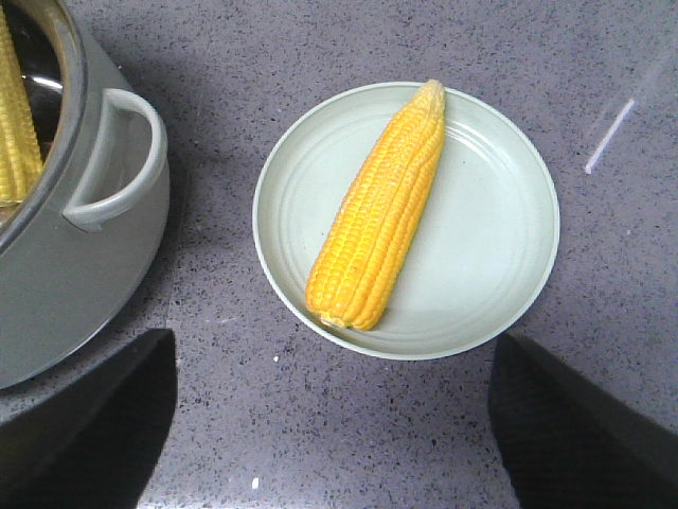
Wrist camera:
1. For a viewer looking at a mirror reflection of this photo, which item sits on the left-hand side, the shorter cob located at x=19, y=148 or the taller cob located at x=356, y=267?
The taller cob
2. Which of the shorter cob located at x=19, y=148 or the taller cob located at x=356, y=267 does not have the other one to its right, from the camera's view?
The taller cob
